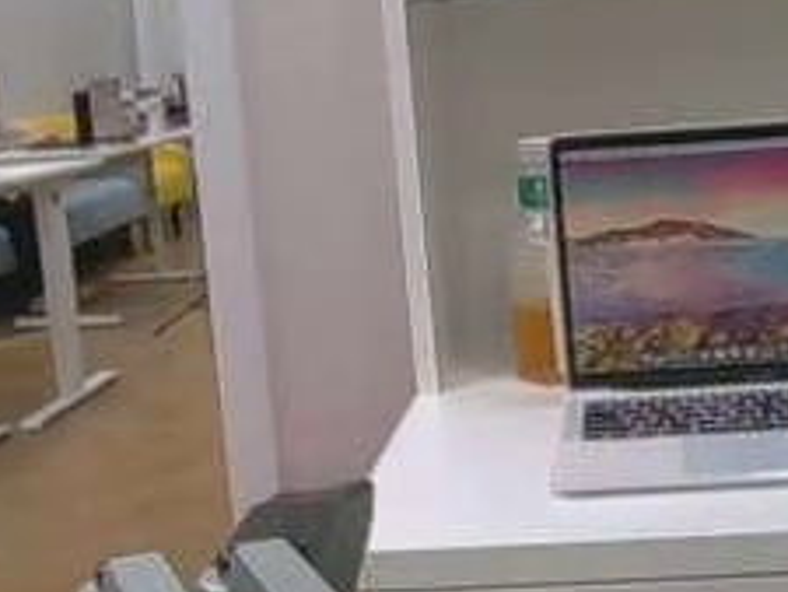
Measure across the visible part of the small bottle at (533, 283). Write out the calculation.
Physical size: about 18.7 cm
Edges: (525, 141), (539, 382)
Apparent size = sqrt((539 - 525)^2 + (382 - 141)^2) = 241 px
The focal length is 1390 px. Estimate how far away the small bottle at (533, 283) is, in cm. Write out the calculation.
Distance from the camera = focal length * physical size / apparent size = 1390 * 18.7 / 241 = 107.9 cm
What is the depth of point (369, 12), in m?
1.26
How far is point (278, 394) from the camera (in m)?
1.32
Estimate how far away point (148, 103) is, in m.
5.22
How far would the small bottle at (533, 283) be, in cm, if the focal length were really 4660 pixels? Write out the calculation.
Distance from the camera = focal length * physical size / apparent size = 4660 * 18.7 / 241 = 361.6 cm
